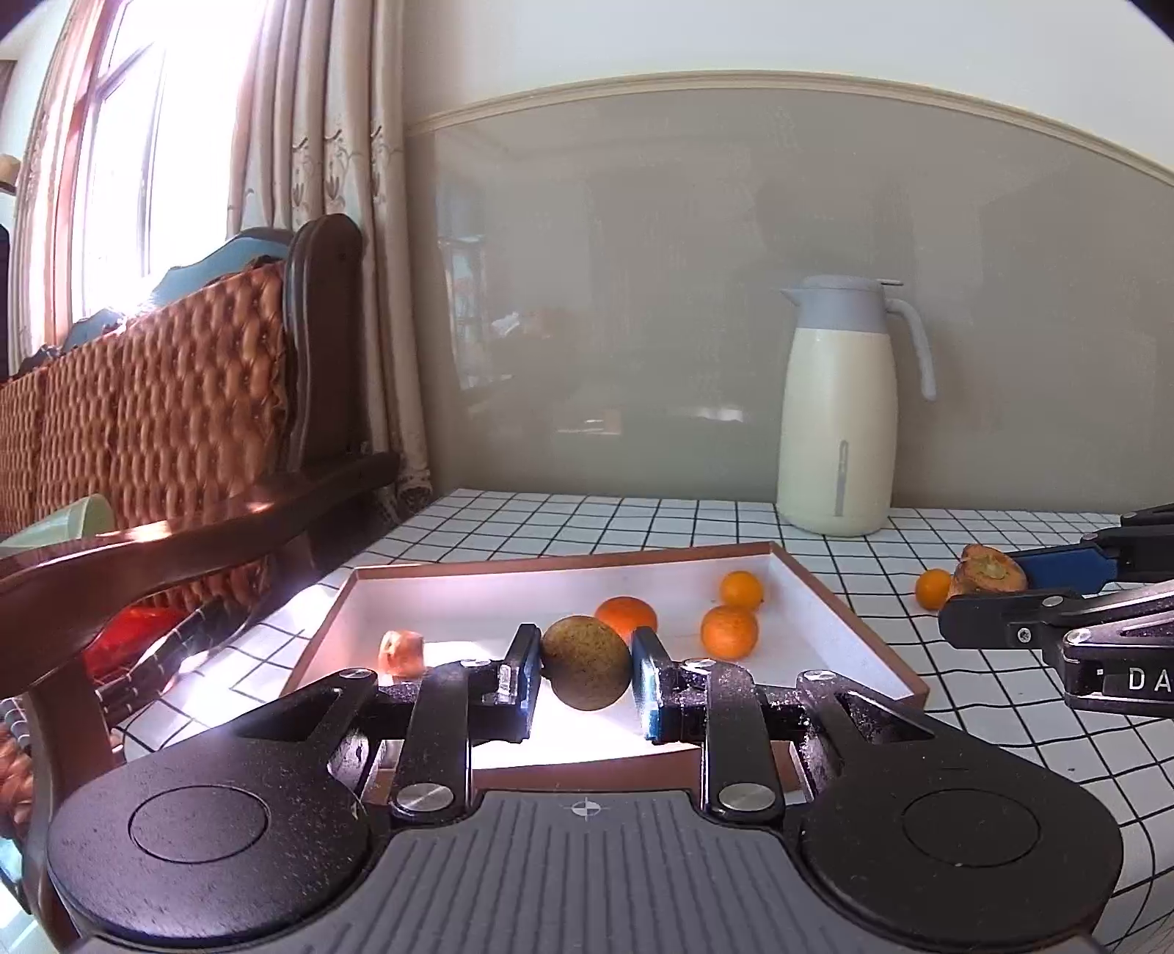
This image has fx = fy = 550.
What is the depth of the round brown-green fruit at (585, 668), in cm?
14.5
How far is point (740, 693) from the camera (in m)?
0.09
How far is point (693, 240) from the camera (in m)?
0.62
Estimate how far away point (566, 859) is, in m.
0.05
